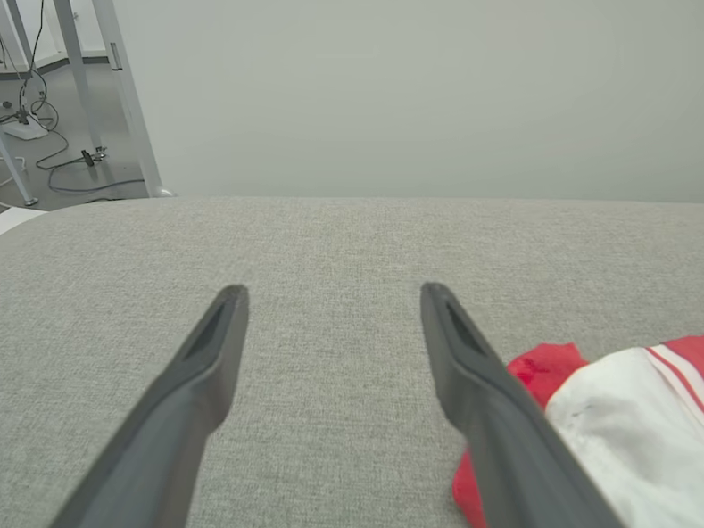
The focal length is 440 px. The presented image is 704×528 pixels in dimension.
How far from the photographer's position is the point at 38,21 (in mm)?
2097

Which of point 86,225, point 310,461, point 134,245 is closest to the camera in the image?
point 310,461

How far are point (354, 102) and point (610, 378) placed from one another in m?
0.49

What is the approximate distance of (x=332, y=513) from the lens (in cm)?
16.4

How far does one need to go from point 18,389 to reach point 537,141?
1.955 ft

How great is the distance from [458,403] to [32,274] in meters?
0.33

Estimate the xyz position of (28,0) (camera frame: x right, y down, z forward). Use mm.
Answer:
(-1660, -1362, 2064)

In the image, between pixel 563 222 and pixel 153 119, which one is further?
pixel 153 119

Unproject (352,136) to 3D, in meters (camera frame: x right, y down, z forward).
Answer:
(0.000, -0.174, 0.594)

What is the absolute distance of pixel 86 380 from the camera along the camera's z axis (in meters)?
0.21

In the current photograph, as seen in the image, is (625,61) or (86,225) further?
(625,61)

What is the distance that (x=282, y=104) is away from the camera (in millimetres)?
577

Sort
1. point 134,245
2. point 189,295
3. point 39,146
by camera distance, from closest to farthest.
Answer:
1. point 189,295
2. point 134,245
3. point 39,146

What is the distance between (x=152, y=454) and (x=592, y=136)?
63.4cm

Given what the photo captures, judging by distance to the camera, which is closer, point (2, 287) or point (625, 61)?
point (2, 287)

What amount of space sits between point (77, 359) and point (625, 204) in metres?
0.43

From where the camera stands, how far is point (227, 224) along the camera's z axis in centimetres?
34.9

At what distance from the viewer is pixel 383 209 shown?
37.4 cm

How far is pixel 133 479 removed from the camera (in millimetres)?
58

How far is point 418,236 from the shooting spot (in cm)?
32.4

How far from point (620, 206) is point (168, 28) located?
21.30 inches

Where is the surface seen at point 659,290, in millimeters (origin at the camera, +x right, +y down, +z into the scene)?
(184, 16, 272)

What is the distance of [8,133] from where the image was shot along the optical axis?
1.64 metres
